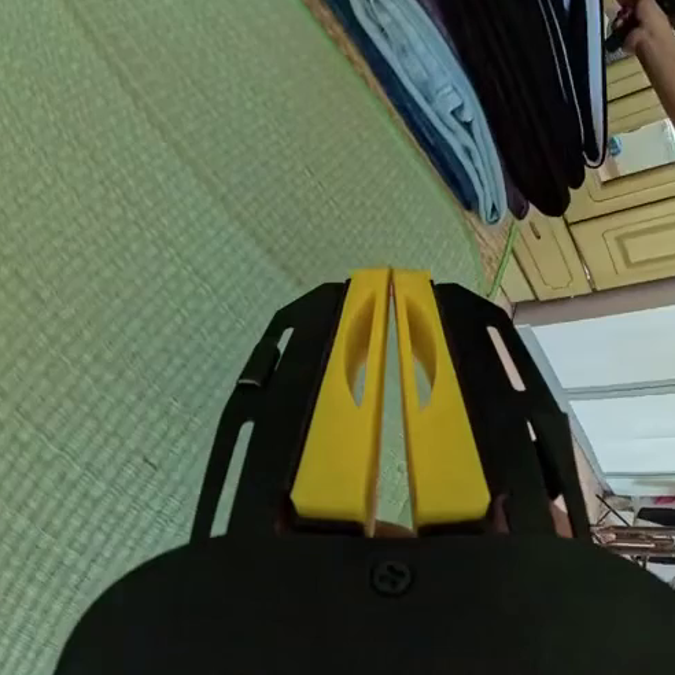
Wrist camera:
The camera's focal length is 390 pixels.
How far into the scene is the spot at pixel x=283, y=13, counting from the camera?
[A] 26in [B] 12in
B
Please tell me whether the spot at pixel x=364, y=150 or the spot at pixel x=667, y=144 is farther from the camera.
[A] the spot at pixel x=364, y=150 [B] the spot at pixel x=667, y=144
B
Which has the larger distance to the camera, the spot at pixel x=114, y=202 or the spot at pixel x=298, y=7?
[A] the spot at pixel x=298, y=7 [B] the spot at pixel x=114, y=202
A
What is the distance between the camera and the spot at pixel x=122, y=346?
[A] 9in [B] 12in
A
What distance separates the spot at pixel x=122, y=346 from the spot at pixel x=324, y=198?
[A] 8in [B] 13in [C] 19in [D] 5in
A
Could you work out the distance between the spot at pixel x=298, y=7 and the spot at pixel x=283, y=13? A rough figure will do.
1in
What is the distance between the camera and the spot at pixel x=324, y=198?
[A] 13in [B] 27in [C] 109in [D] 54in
A
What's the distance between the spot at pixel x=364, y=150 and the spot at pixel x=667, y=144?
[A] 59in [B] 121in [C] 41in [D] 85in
A
